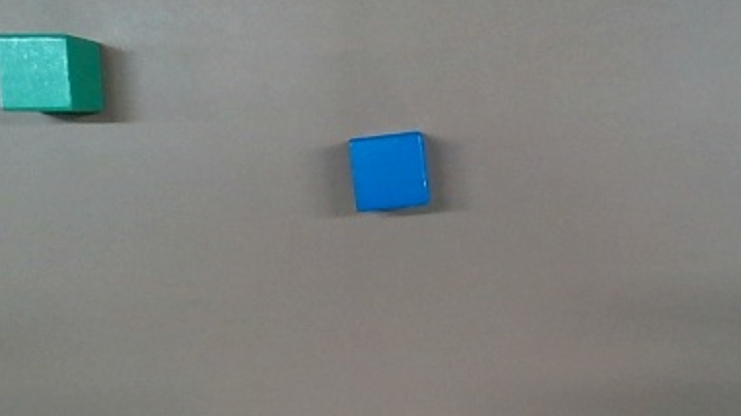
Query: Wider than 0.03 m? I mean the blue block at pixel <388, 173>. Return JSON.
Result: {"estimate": true}
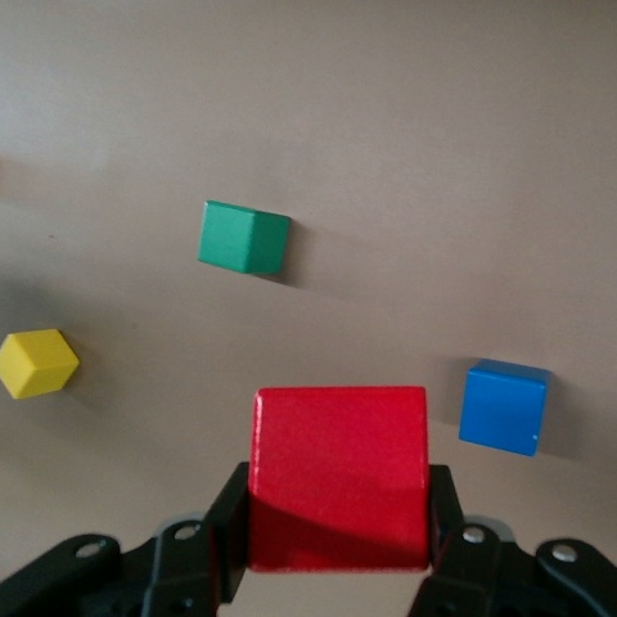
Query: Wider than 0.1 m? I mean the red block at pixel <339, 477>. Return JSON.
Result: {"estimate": false}
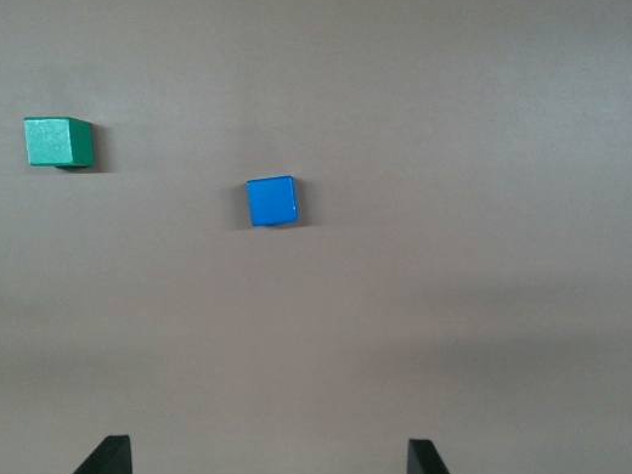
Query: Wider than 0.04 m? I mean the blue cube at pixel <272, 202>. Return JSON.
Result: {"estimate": true}
